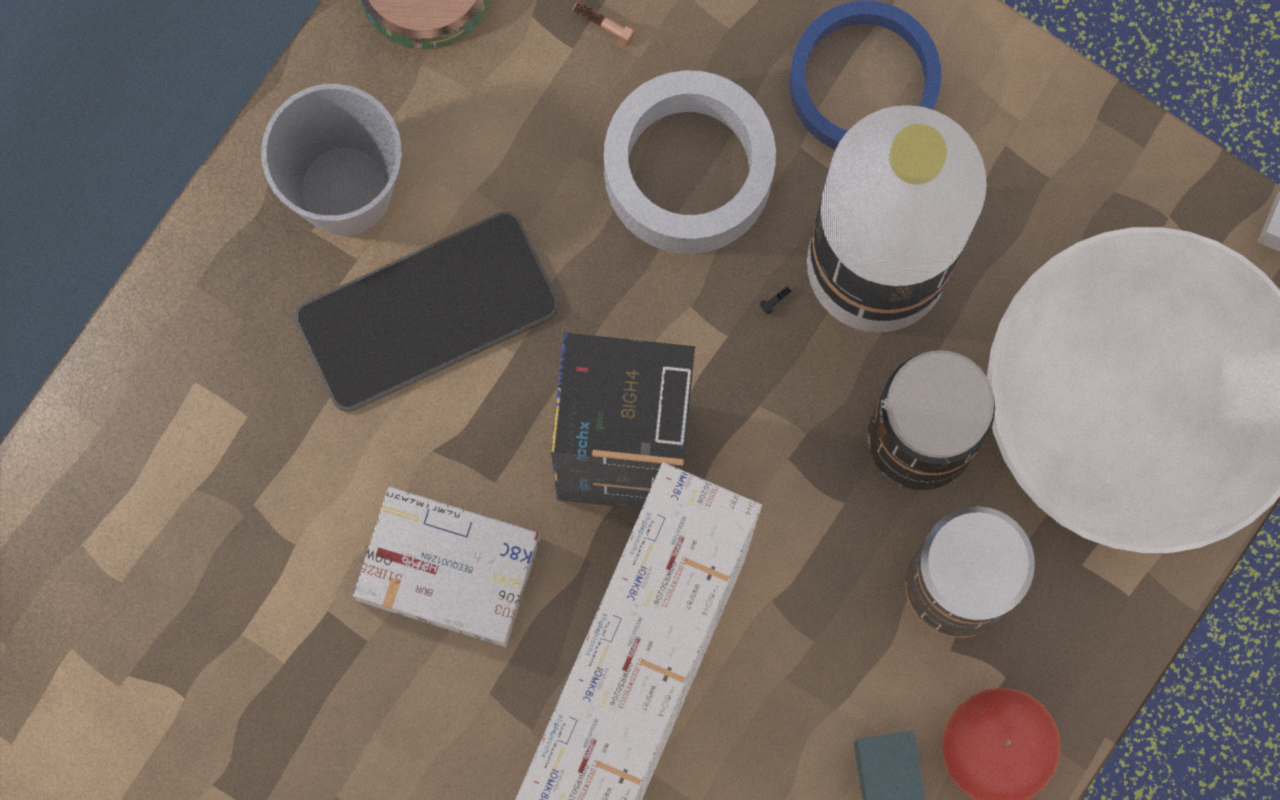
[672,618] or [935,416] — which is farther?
[935,416]

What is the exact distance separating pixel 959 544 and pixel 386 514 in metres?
0.352

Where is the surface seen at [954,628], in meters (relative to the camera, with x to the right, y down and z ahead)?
(0.187, 0.136, 2.166)

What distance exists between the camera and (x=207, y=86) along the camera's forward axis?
282.3 cm

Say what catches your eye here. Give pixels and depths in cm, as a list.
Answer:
- cup (333, 157): 225.9 cm

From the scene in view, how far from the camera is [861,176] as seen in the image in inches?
78.54

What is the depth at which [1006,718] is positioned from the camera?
84.62 inches

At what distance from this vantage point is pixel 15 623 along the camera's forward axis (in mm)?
2217

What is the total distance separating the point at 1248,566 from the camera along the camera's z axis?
3.138m

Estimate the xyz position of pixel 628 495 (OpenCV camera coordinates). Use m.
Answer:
(-0.007, 0.057, 2.172)

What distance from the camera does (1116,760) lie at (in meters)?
3.112

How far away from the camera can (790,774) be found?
220.6 cm

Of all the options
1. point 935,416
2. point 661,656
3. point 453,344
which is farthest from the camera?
point 453,344

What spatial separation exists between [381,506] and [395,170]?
8.48 inches

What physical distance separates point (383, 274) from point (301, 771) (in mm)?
309

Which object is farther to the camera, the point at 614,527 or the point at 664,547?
the point at 614,527

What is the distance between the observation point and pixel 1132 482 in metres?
2.229

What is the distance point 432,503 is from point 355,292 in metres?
0.144
